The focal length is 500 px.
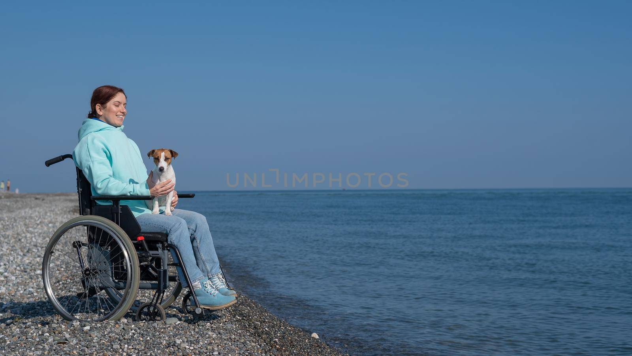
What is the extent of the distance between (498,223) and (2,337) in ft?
79.2

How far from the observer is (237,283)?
29.6 feet

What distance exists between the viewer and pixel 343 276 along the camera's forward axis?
370 inches

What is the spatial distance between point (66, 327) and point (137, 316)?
1.73 ft

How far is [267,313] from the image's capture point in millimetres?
6180

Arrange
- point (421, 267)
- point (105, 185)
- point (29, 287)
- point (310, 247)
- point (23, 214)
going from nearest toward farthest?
point (105, 185)
point (29, 287)
point (421, 267)
point (310, 247)
point (23, 214)

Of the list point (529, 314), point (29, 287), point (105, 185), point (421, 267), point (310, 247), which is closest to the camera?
point (105, 185)

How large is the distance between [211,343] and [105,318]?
0.85 metres

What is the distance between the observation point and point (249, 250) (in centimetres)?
1333

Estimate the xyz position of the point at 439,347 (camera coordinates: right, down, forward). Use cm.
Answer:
(134, 184, 548)

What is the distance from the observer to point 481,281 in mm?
9453

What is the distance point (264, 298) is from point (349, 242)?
26.1 ft

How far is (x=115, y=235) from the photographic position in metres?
3.71

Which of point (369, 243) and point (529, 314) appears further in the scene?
point (369, 243)

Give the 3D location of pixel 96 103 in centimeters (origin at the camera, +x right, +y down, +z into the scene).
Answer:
(-174, -59, 401)

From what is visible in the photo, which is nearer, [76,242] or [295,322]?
[76,242]

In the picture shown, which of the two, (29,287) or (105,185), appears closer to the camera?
(105,185)

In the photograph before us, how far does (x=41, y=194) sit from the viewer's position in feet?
195

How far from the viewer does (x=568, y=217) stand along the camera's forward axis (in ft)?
95.9

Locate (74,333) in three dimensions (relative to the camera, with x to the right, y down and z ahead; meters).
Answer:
(-1.76, 1.13, 3.68)

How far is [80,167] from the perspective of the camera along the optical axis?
3.83 metres

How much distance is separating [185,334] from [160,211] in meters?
1.05

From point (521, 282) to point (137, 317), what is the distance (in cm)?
750
